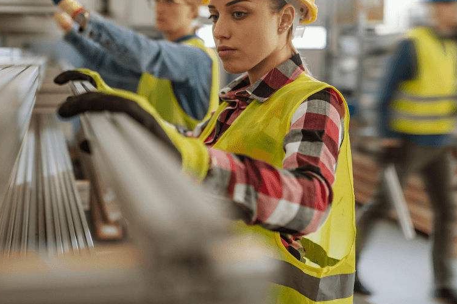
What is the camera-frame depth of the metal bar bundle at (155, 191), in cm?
42.4
